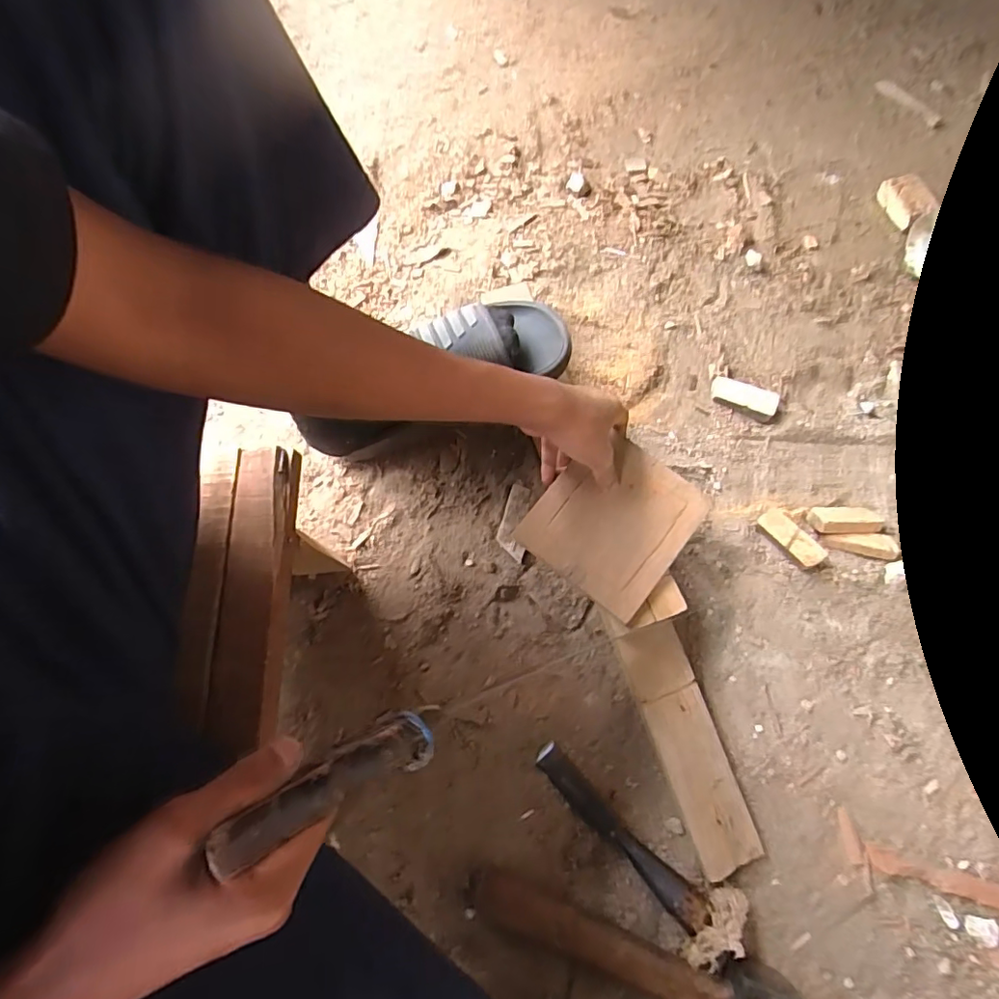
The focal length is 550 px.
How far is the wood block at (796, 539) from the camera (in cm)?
56.6
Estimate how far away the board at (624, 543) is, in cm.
48.5
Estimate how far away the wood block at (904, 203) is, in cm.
70.2
